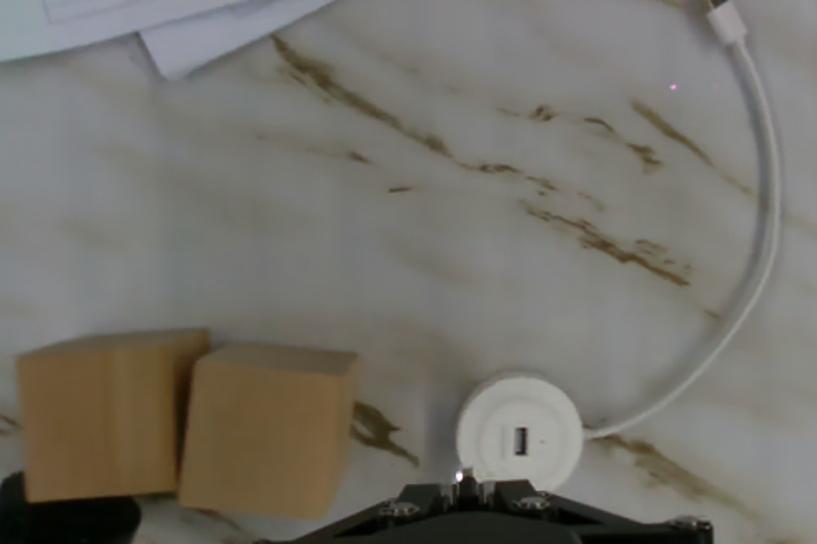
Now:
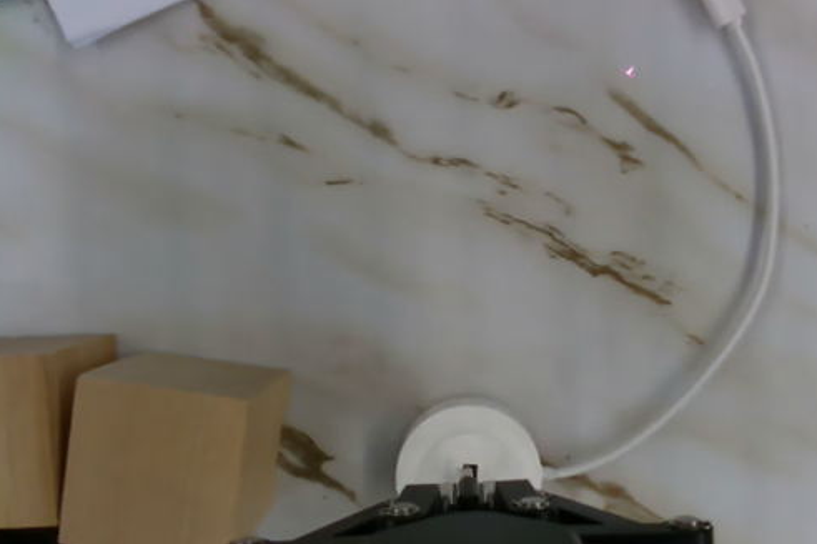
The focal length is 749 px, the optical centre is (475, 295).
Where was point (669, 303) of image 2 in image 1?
[688, 284]
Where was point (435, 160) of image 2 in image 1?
[483, 168]
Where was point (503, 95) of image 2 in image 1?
[540, 110]
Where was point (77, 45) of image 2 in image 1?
[171, 79]
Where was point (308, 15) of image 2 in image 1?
[369, 45]
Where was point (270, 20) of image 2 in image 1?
[336, 50]
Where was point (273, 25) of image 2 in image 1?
[339, 55]
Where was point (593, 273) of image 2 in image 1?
[621, 260]
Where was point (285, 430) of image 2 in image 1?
[357, 405]
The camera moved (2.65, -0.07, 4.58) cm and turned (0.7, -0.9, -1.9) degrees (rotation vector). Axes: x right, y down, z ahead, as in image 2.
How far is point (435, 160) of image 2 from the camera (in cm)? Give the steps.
Same point in image 1: (483, 168)
Lens distortion: small
Without the rotation = (483, 168) rotated by (-0.7, 0.9, 1.9) degrees = (499, 178)
Disparity in x = 499 - 435 = 64 px
Pixels from centre = 499 - 475 = 24 px
Depth = (focal length * move right - pixels from centre * move ahead) / disparity = (749 * 2.65 - 24 * 4.58) / 64 = (1984.85 - 109.92) / 64 = 1874.93 / 64 = 29.3 cm
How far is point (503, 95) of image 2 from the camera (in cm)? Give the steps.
Same point in image 1: (540, 110)
Lens distortion: small
Without the rotation = (540, 110) rotated by (-0.7, 0.9, 1.9) degrees = (558, 122)
Disparity in x = 558 - 503 = 55 px
Pixels from centre = 558 - 475 = 83 px
Depth = (focal length * move right - pixels from centre * move ahead) / disparity = (749 * 2.65 - 83 * 4.58) / 55 = (1984.85 - 380.14) / 55 = 1604.71 / 55 = 29.2 cm
